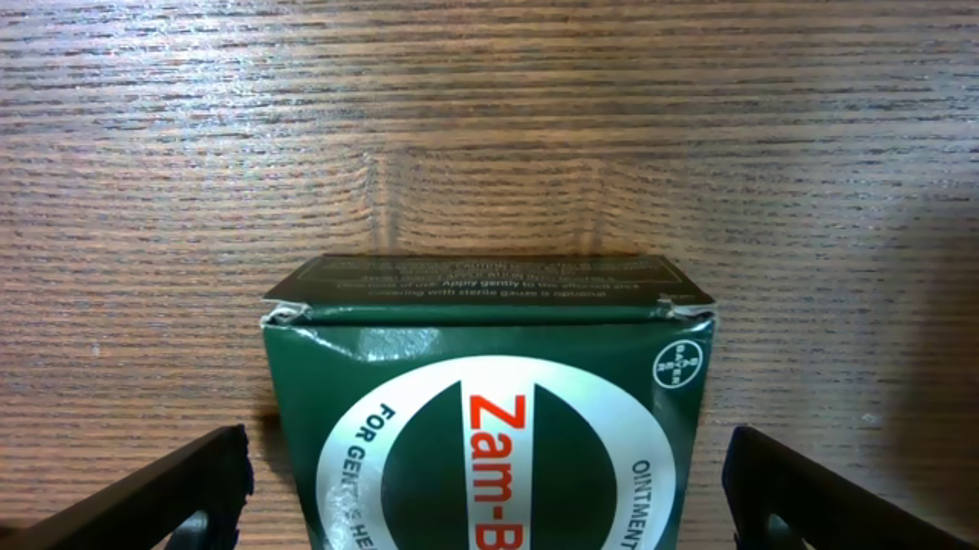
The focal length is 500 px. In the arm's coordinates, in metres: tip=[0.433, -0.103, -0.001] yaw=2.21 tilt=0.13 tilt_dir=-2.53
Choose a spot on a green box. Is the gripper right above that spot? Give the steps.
Green box: at (490, 413)
Where the gripper would land: (488, 451)
Gap right in the picture ~ 0.001 m
Gap up in the picture ~ 0.021 m
Picture right, in the arm's axes = (cos(yaw), sin(yaw)) = (cos(2.21), sin(2.21)) = (-0.597, 0.803)
Picture up, in the arm's axes = (-sin(yaw), cos(yaw)) = (-0.803, -0.597)
Move = gap right * picture right + gap up * picture up = 0.001 * (-0.597, 0.803) + 0.021 * (-0.803, -0.597) = (-0.017, -0.012) m
New position = tip + move = (0.433, -0.103) + (-0.017, -0.012) = (0.416, -0.115) m
Length of the move = sqrt((-0.017)**2 + (-0.012)**2) = 0.021 m
Lined up (within 0.02 m)? 0.021 >= 0.02, so no
